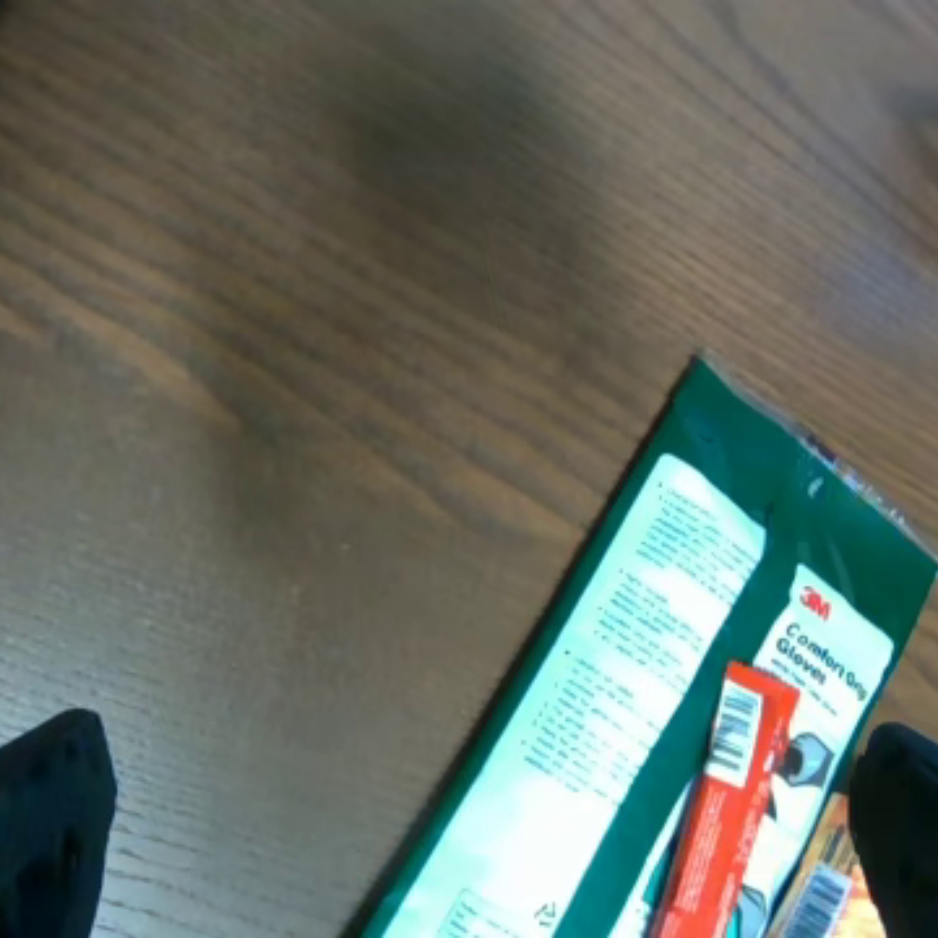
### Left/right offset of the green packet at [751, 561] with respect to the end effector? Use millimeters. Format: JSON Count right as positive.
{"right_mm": 97}

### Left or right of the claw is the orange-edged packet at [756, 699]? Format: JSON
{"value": "right"}

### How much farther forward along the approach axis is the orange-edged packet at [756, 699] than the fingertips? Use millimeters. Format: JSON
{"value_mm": 165}

